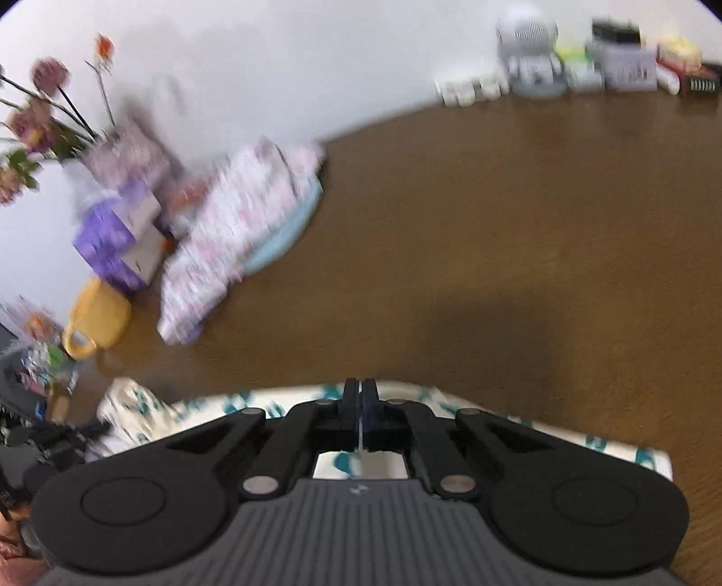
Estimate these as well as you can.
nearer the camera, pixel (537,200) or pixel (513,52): Pixel (537,200)
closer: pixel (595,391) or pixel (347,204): Pixel (595,391)
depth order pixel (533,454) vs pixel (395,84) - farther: Pixel (395,84)
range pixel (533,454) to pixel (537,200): 0.25 m
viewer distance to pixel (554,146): 0.28 m
